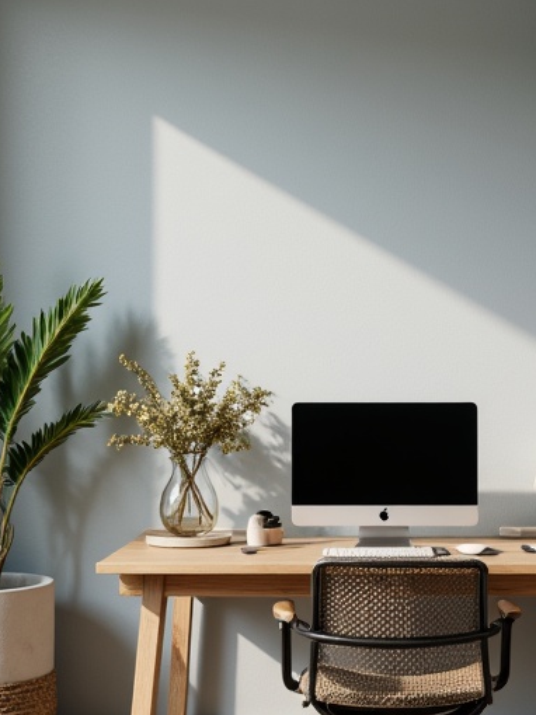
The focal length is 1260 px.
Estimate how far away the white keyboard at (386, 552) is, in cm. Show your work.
Edge pixels: (321, 552), (436, 552)
True span ≈ 29.9 cm
Span in the image = 436 − 321 = 115 px
Depth = focal length × true span / span in the image = 1260 × 29.9 / 115 = 327.6 cm
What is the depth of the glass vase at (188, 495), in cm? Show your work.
Edge pixels: (189, 454), (189, 537)
True span ≈ 25.9 cm
Span in the image = 537 − 454 = 83 px
Depth = focal length × true span / span in the image = 1260 × 25.9 / 83 = 393.2 cm
